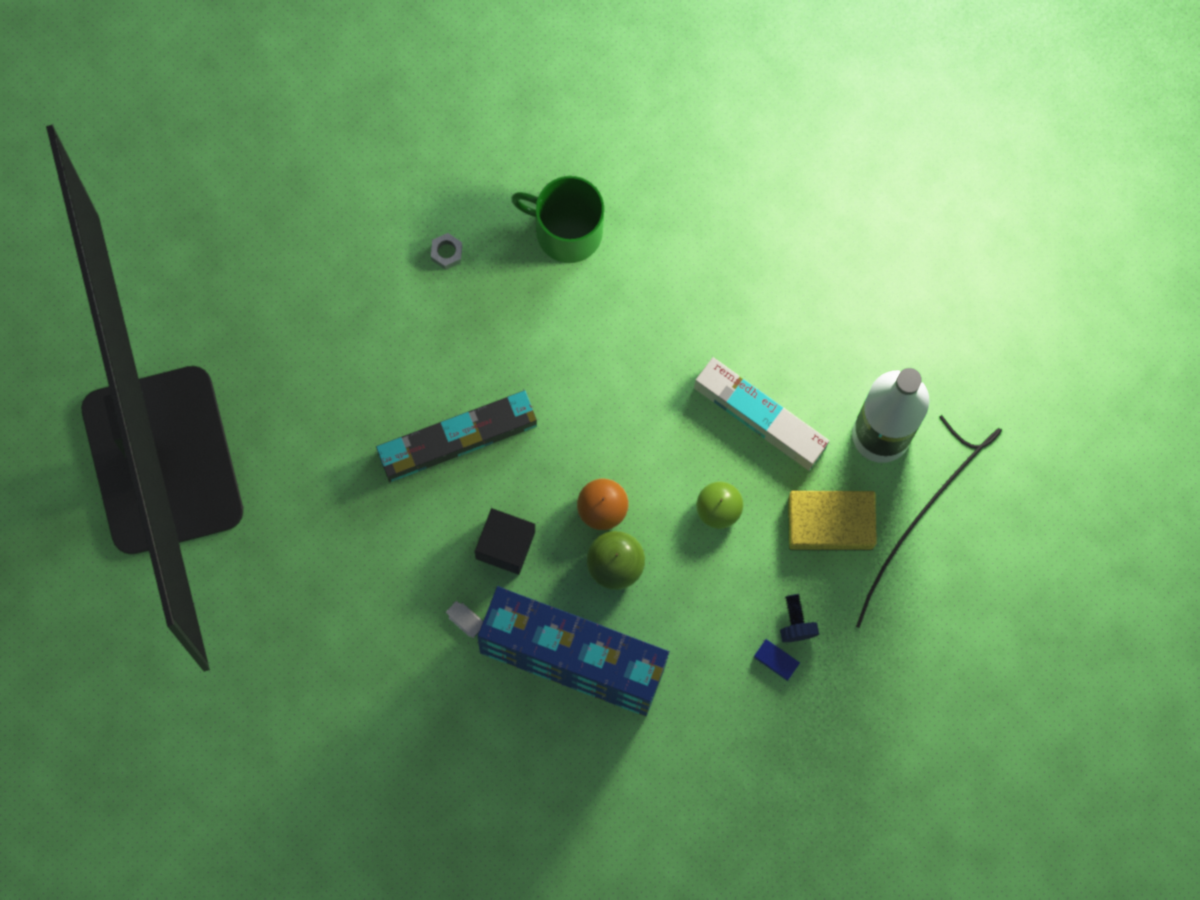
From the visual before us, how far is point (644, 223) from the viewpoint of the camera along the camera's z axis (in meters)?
3.925

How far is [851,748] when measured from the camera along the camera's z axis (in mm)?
3787

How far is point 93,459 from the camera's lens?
3.837m

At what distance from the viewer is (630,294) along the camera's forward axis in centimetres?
390.5

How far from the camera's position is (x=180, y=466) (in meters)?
3.836

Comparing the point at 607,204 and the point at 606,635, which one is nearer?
the point at 606,635

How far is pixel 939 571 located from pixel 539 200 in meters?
0.693

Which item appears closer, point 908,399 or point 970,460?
point 908,399

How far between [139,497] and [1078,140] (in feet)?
4.507

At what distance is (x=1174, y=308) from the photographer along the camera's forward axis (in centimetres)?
391.4

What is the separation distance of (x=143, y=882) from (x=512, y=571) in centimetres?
59.9

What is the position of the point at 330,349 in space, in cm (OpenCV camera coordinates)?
(-34.7, -12.9, 388.2)

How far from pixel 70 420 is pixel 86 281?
0.500 m

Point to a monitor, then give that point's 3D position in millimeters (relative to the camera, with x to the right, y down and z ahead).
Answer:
(152, 433), at (-570, -21, 3845)

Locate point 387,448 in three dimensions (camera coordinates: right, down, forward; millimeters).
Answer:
(-269, -2, 3817)

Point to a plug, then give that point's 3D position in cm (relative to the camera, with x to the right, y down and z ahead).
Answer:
(465, 619), at (-17.0, 21.4, 380.3)

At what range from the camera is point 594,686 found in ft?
12.134

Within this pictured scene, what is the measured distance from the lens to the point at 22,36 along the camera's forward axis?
3962 mm

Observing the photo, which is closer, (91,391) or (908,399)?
(908,399)
